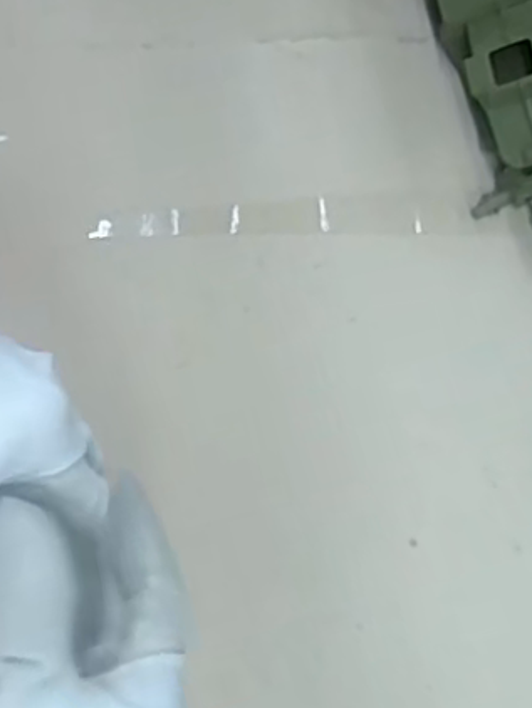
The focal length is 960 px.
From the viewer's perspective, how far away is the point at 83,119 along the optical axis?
53.8 cm

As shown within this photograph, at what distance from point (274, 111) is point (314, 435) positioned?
0.609 ft

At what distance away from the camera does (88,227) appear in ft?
1.75

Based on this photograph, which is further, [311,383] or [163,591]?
[311,383]

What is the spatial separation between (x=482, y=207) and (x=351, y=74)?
108 millimetres

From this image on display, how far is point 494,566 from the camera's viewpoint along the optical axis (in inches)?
21.49

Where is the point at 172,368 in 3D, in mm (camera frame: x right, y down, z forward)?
(-52, 7, 530)

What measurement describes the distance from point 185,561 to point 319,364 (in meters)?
0.12

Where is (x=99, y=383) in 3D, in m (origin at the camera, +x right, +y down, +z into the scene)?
(-0.090, 0.015, 0.523)

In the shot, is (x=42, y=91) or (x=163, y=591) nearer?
(x=163, y=591)

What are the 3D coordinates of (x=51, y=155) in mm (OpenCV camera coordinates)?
(-123, -114, 534)

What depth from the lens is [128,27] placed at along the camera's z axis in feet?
1.78

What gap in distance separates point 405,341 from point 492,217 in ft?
0.30

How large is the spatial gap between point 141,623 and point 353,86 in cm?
36.2

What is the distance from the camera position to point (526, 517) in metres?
0.55

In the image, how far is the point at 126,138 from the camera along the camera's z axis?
0.54 metres

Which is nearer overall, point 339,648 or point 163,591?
point 163,591

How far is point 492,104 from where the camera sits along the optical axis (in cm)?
52.1

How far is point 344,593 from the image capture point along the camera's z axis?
0.53m

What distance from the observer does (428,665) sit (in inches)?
20.94

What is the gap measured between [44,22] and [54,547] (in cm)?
35.7
